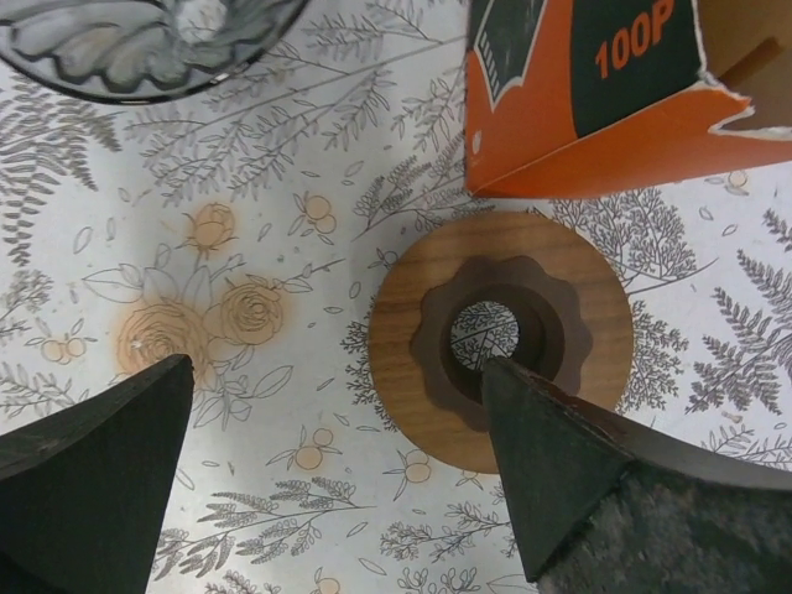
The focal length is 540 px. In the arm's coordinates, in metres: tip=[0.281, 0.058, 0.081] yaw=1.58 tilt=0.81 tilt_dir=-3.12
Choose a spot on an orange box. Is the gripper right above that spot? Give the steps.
Orange box: pixel (634, 93)
Where the gripper would land: (341, 335)
Gap right in the picture ≈ 0.061 m
Gap up in the picture ≈ 0.061 m
Picture right, in the arm's axes = (cos(yaw), sin(yaw)) = (cos(1.58), sin(1.58)) = (-0.009, 1.000)
Picture up, in the arm's axes = (-sin(yaw), cos(yaw)) = (-1.000, -0.009)
Move = gap right × picture right + gap up × picture up = 0.061 × (-0.009, 1.000) + 0.061 × (-1.000, -0.009) = (-0.062, 0.060) m
New position = tip + move = (0.281, 0.058) + (-0.062, 0.060) = (0.219, 0.118) m
Distance to move = √((-0.062)² + 0.060²) = 0.086 m
Lined up (within 0.02 m)? 0.086 ≥ 0.02, so no
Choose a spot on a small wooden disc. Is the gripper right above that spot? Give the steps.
Small wooden disc: pixel (499, 235)
Where the gripper would land: (341, 335)
Gap right in the picture ≈ 0.058 m
Gap up in the picture ≈ 0.039 m
Picture right, in the arm's axes = (cos(yaw), sin(yaw)) = (cos(1.58), sin(1.58)) = (-0.009, 1.000)
Picture up, in the arm's axes = (-sin(yaw), cos(yaw)) = (-1.000, -0.009)
Move = gap right × picture right + gap up × picture up = 0.058 × (-0.009, 1.000) + 0.039 × (-1.000, -0.009) = (-0.040, 0.058) m
New position = tip + move = (0.281, 0.058) + (-0.040, 0.058) = (0.241, 0.116) m
Distance to move = √((-0.040)² + 0.058²) = 0.070 m
Lined up (within 0.02 m)? 0.070 ≥ 0.02, so no
